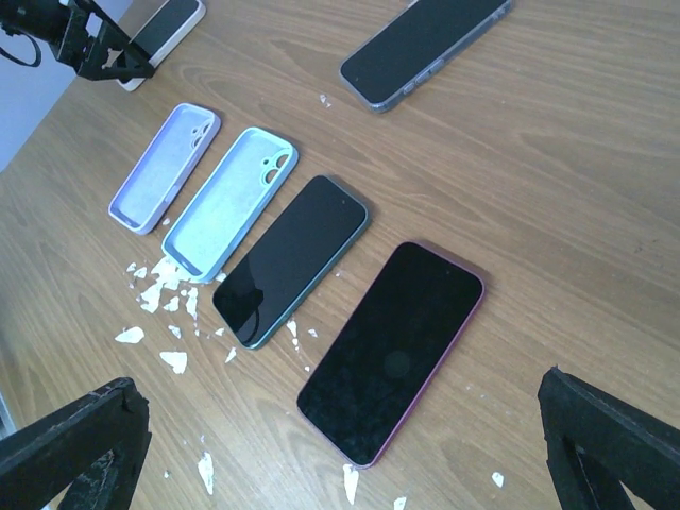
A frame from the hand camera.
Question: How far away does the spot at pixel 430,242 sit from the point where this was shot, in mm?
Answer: Looks like 303 millimeters.

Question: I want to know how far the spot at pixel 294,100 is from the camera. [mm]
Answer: Around 413 millimeters.

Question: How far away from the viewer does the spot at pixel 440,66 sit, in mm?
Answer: It's about 349 millimeters away.

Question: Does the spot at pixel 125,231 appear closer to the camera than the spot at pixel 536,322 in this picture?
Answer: no

